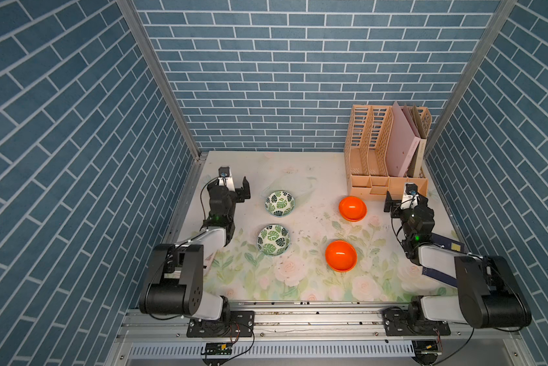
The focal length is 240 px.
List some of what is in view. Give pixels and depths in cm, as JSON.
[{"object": "brown folder", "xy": [416, 162], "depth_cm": 95.7}, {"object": "pink folder", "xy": [405, 139], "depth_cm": 87.5}, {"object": "peach desk file organizer", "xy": [426, 116], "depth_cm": 104.5}]
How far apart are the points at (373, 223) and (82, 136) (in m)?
0.978
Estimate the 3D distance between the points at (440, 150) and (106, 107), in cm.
131.2
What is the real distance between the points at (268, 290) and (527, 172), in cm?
88.5
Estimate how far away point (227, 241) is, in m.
0.685
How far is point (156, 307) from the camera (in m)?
0.432
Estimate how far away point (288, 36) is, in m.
0.836
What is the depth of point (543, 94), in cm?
65.6
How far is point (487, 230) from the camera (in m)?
0.857
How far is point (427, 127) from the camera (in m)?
1.029
